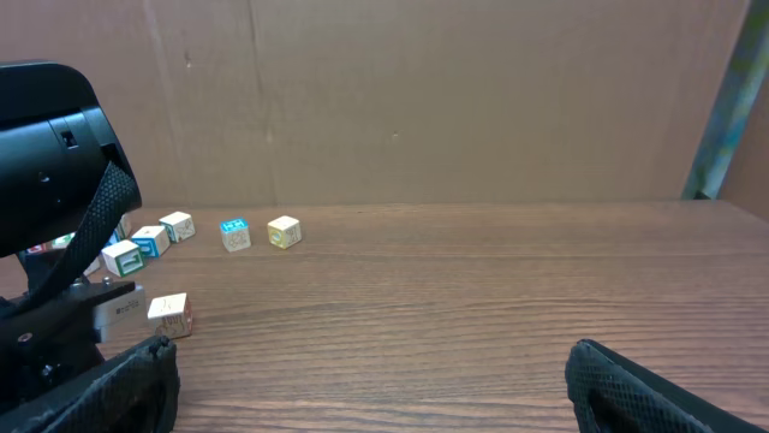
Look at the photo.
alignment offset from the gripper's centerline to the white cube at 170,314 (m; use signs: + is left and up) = [+0.19, -0.16]
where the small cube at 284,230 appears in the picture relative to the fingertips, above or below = above
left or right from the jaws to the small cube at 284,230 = left
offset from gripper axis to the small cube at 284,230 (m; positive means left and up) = [+0.13, -0.15]
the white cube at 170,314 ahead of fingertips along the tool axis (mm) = 207
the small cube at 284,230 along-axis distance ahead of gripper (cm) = 37
